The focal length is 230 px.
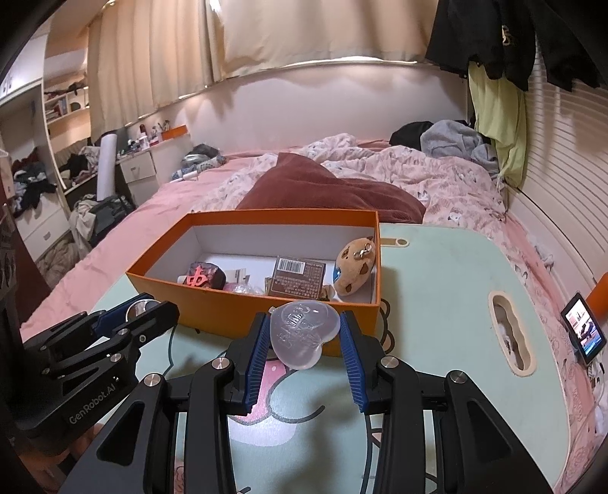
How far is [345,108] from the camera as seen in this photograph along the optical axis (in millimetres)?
1132

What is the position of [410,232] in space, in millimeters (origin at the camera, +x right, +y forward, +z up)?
(152, 311, 38)

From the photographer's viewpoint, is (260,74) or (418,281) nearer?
(418,281)

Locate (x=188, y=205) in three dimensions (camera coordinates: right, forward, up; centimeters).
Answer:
(-52.6, 94.9, 24.4)

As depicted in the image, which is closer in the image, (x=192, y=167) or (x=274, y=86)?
(x=274, y=86)

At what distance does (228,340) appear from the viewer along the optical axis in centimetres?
20.2

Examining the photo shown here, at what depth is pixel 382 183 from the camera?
446mm

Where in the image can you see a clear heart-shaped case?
(304, 332)

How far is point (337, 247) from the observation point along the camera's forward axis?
0.26 metres

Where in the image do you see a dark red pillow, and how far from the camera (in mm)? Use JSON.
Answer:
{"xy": [323, 186], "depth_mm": 377}

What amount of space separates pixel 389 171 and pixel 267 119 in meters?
0.90

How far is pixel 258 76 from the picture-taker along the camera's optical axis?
1.09m

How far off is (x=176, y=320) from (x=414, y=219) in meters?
0.41

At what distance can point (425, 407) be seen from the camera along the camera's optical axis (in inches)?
2.39

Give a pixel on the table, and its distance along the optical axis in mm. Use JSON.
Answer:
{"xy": [437, 284], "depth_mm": 227}

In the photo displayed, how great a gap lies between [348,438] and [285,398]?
0.06 meters

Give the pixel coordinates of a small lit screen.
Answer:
(583,330)

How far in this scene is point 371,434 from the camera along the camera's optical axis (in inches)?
4.81

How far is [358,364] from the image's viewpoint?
0.249ft

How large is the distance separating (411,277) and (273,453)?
0.718 feet
